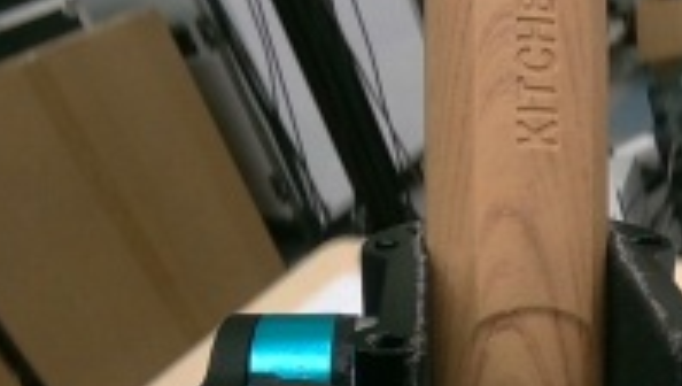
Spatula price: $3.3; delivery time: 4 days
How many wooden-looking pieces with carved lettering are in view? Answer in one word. One
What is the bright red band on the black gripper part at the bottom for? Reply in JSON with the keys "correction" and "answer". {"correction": "The band is bright blue, not red.", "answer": "Its purpose can't be told from the photo."}
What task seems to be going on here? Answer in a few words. Gripping a wooden kitchen utensil
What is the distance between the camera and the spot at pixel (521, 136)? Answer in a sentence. The distance between the lens and the spot at pixel (521, 136) is 0.09 m.
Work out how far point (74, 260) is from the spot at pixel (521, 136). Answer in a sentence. The estimated distance from the spot at pixel (521, 136) to point (74, 260) is 2.14 m.
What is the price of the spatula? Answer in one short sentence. The spatula costs $3.3.
